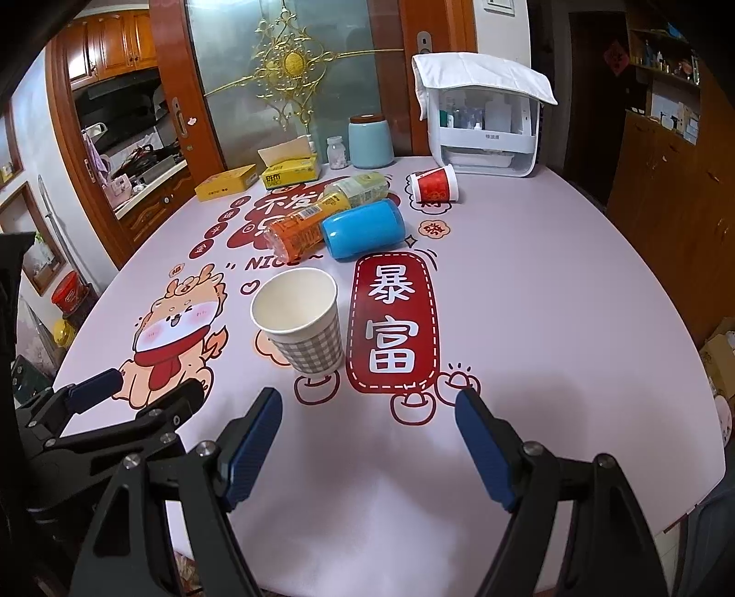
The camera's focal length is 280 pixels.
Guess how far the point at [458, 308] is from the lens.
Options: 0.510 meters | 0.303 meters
0.303 meters
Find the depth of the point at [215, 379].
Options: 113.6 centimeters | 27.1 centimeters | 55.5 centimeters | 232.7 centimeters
27.1 centimeters
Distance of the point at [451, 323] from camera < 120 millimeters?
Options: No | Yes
No
